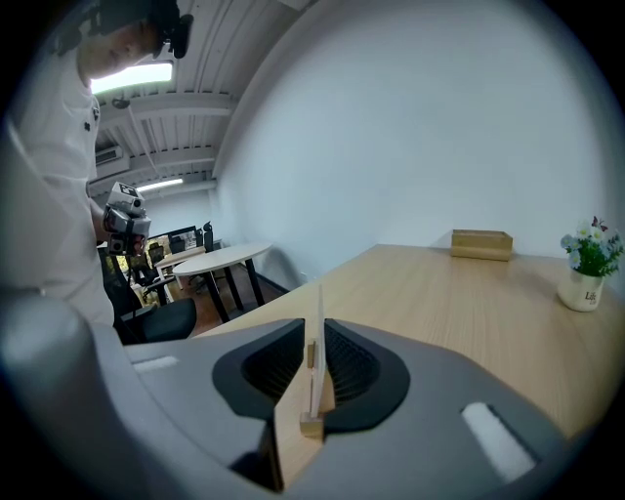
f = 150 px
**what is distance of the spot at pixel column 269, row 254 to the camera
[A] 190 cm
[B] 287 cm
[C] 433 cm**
A

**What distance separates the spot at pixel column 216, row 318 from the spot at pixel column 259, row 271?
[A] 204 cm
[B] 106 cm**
B

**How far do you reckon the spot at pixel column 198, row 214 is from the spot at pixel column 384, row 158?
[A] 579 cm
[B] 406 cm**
A

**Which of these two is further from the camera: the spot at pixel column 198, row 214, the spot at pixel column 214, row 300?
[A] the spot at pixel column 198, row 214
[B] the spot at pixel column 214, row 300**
A

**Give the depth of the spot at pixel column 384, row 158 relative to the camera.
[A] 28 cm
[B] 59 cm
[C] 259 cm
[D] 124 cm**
B

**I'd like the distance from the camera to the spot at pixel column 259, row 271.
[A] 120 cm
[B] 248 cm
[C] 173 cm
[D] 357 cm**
B

